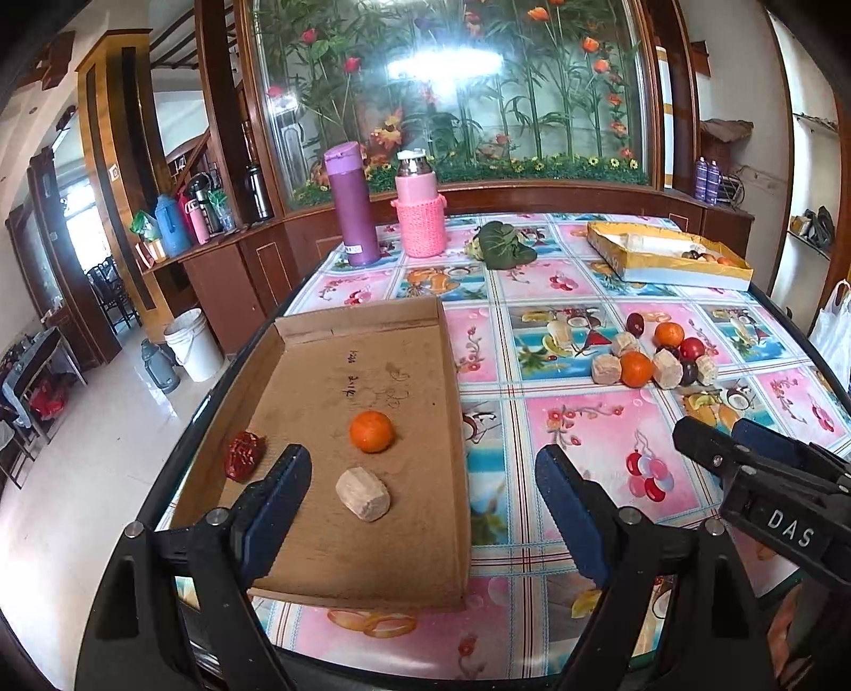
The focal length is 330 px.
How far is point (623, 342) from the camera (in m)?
0.269
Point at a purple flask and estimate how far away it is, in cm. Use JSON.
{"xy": [344, 164], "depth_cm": 45.3}
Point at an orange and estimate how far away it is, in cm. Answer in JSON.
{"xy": [370, 432], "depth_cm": 22.9}
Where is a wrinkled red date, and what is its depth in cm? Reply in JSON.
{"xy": [246, 447], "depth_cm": 23.4}
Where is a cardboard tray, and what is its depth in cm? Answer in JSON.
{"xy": [317, 368], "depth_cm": 33.7}
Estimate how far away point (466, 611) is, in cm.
14.3
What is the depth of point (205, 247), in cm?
125.7
